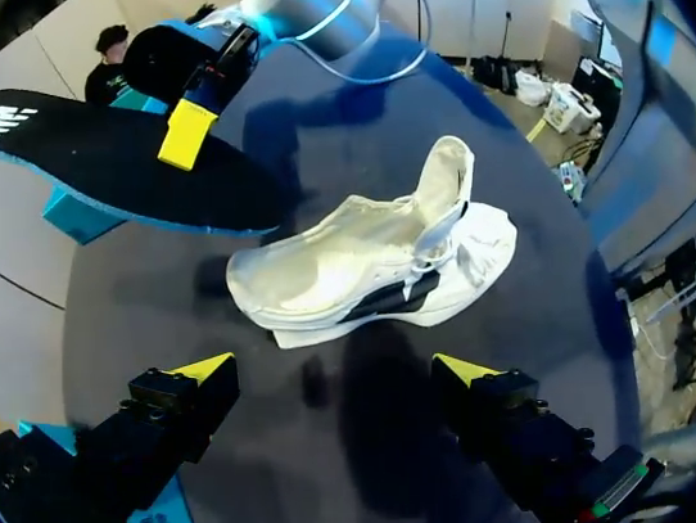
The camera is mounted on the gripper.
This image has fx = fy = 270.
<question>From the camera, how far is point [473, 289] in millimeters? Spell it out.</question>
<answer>two hundred thirty-nine millimetres</answer>
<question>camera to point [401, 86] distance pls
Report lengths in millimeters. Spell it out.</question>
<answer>four hundred sixty millimetres</answer>
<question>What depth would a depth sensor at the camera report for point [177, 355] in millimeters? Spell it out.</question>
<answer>two hundred eighty-four millimetres</answer>
